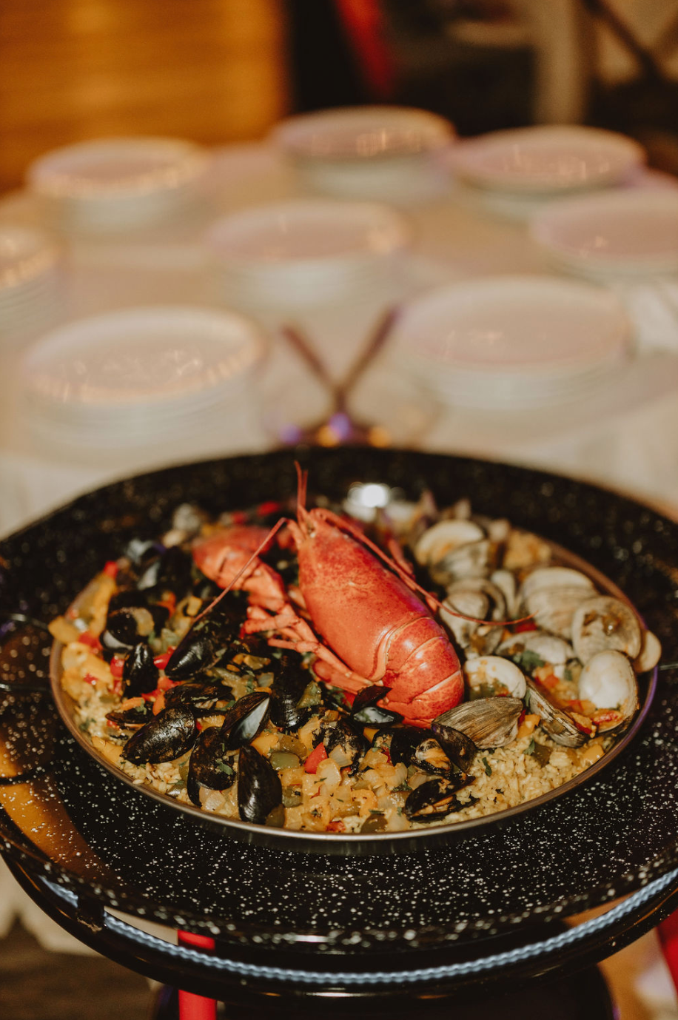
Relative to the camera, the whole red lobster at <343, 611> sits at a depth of 97.8 centimeters.
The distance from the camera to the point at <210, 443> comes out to 132.1 centimeters.
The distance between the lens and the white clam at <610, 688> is 89.8 centimeters.
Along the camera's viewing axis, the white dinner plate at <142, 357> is 142.7 centimeters out.
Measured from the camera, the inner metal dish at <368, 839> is 80.9 centimeters away.
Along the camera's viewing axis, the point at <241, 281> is 158.0 centimeters out.
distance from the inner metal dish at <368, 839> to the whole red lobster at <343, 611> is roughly 21.0 centimeters
